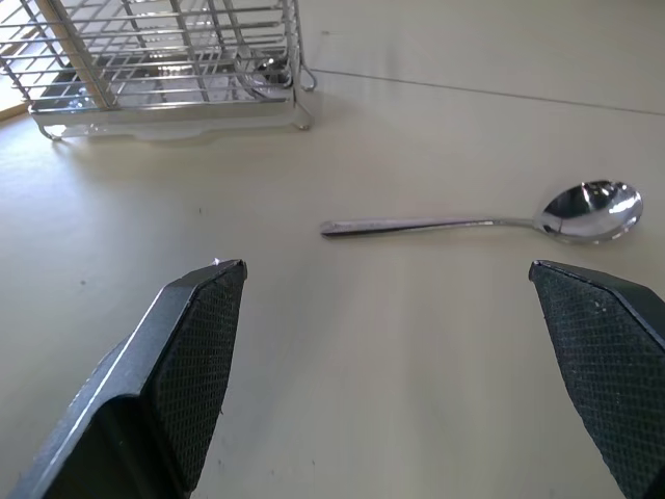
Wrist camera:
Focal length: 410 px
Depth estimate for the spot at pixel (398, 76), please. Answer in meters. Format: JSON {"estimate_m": 0.359}
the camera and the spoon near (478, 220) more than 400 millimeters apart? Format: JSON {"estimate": false}
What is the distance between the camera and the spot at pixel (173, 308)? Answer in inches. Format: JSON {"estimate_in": 2.8}
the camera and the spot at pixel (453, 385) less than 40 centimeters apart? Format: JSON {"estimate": true}
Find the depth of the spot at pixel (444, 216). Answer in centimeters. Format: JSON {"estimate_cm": 24.5}
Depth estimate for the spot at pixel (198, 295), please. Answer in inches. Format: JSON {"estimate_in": 3.0}
